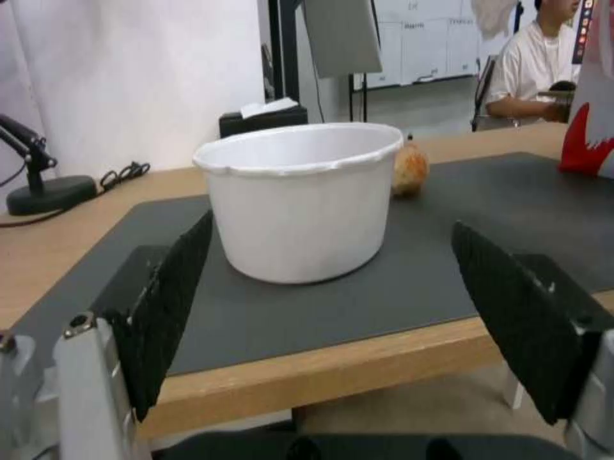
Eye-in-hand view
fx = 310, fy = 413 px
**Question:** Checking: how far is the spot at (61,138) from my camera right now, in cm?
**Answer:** Approximately 73.8cm.

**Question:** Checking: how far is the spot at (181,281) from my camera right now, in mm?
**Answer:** Its depth is about 103mm.

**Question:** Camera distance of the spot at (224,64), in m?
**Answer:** The spot at (224,64) sits about 0.757m away.

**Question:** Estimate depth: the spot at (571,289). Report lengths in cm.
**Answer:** The depth is 8.4cm.

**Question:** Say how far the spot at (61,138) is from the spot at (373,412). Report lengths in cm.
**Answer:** Just about 115.6cm.

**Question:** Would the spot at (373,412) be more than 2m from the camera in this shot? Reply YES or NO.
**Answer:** NO

